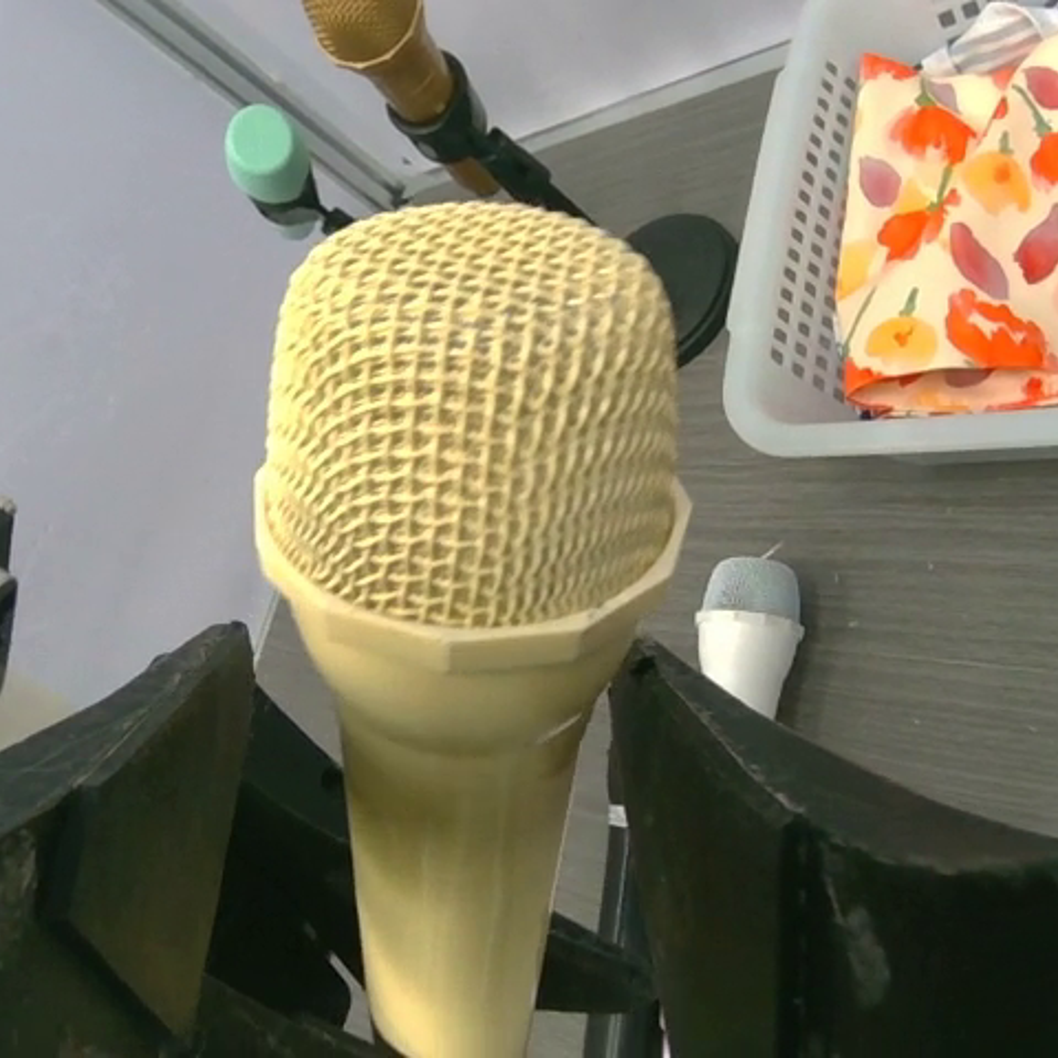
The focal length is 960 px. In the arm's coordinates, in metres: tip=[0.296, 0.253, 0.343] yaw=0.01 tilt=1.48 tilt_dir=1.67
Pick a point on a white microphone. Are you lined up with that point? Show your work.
White microphone: at (748, 618)
Where the gripper would land if lowered vertically: (1049, 932)
Offset right in the picture ≈ -0.070 m
Offset up in the picture ≈ 0.138 m
Picture right, in the arm's axes = (cos(yaw), sin(yaw)) = (cos(0.01), sin(0.01)) = (1.000, 0.010)
Picture up, in the arm's axes = (-sin(yaw), cos(yaw)) = (-0.010, 1.000)
Move = offset right × picture right + offset up × picture up = -0.070 × (1.000, 0.010) + 0.138 × (-0.010, 1.000) = (-0.071, 0.137) m
Goal = tip + move = (0.296, 0.253) + (-0.071, 0.137) = (0.225, 0.390) m
Distance to move = √((-0.071)² + 0.137²) = 0.154 m
Lined up (within 0.02 m)? 0.154 ≥ 0.02, so no
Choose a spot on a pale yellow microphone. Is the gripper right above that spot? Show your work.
Pale yellow microphone: at (474, 508)
Where the gripper would land if lowered vertically: (1049, 932)
Offset right in the picture ≈ 0.043 m, ignoring height (the point only appears left of the landing spot because of the viewpoint)
Offset up in the picture ≈ -0.011 m, ignoring height (the point only appears above the landing spot because of the viewpoint)
Picture right, in the arm's axes = (cos(yaw), sin(yaw)) = (cos(0.01), sin(0.01)) = (1.000, 0.010)
Picture up, in the arm's axes = (-sin(yaw), cos(yaw)) = (-0.010, 1.000)
Move = offset right × picture right + offset up × picture up = 0.043 × (1.000, 0.010) + (-0.011) × (-0.010, 1.000) = (0.043, -0.011) m
Goal = tip + move = (0.296, 0.253) + (0.043, -0.011) = (0.339, 0.242) m
Distance to move = √(0.043² + (-0.011)²) = 0.044 m
Lined up (within 0.02 m)? 0.044 ≥ 0.02, so no
